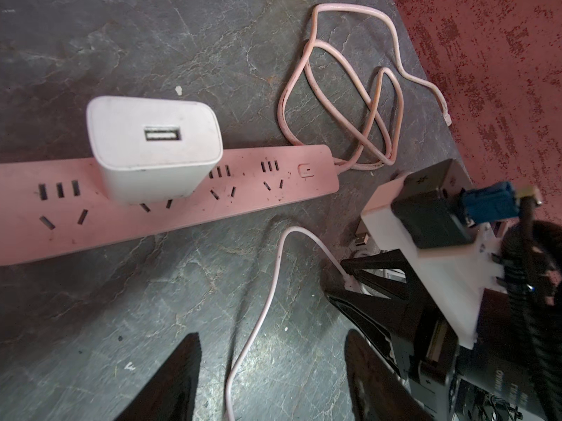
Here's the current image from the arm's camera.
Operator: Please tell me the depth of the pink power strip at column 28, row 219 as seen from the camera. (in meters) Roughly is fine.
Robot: Around 0.11 m.
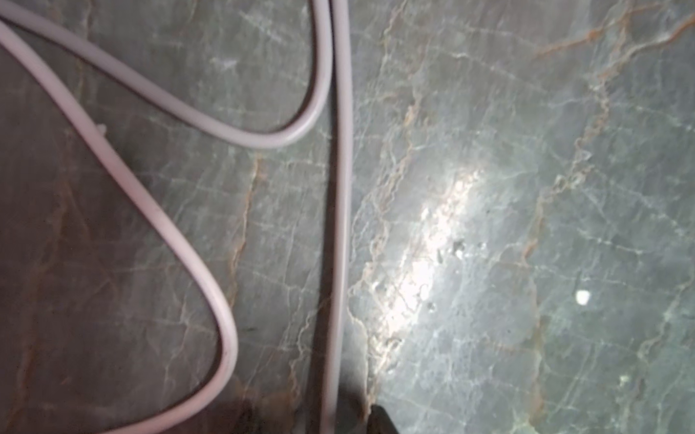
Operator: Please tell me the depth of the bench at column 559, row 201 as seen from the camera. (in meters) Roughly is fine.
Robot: Around 0.11 m.
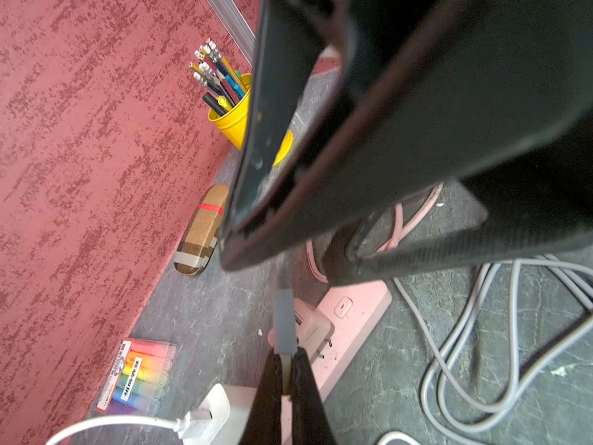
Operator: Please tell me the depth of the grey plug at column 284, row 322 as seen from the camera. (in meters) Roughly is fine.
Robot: Around 0.09 m.
